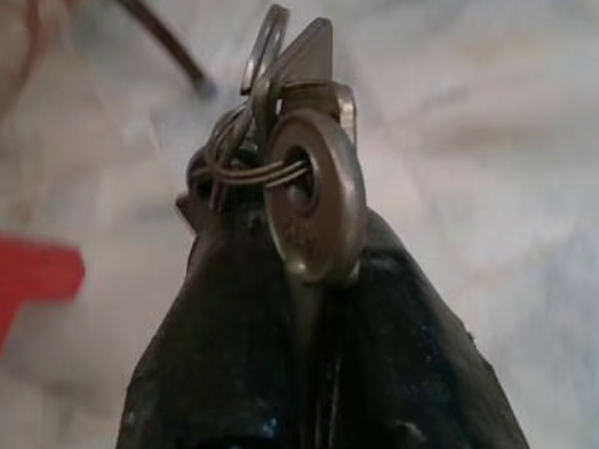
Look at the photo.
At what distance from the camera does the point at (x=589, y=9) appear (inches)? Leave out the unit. 30.5
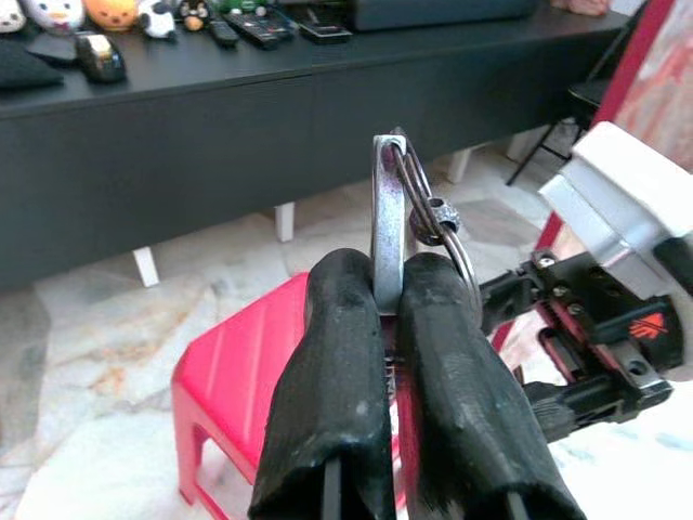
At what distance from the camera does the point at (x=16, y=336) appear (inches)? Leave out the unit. 40.1
